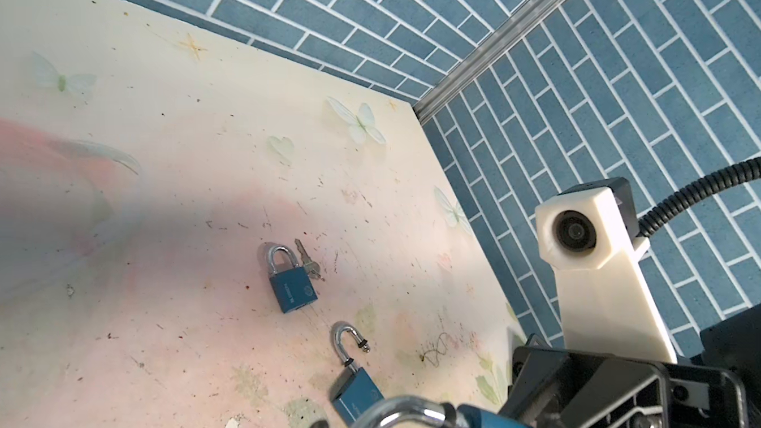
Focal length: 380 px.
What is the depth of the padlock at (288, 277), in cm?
38.0
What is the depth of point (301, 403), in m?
0.328
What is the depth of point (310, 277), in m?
0.400
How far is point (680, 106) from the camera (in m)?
0.633
